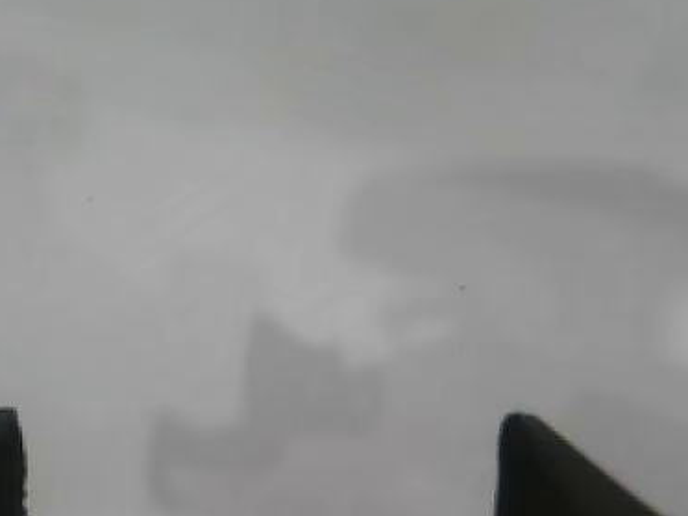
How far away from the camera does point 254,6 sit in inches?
9.66

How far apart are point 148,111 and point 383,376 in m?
0.093

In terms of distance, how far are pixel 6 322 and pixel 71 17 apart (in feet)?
0.281

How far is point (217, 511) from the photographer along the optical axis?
9.29 inches

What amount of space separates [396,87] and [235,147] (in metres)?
0.044

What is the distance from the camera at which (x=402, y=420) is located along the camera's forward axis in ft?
0.753

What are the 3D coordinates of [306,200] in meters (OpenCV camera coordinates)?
(-0.010, -0.014, 0.238)

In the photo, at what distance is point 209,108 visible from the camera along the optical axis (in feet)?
0.805

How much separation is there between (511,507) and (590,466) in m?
0.012

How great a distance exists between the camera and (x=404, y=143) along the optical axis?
235 millimetres

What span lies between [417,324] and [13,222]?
0.370ft

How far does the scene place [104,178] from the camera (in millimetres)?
249

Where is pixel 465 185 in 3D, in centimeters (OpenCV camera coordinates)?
(2.9, -1.7, 23.1)

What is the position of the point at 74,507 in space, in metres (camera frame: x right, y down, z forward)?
(-0.070, 0.065, 0.243)

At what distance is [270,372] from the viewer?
0.236m

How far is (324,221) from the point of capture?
0.237 m

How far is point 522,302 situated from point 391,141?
5.0 cm

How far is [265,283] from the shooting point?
23.8cm
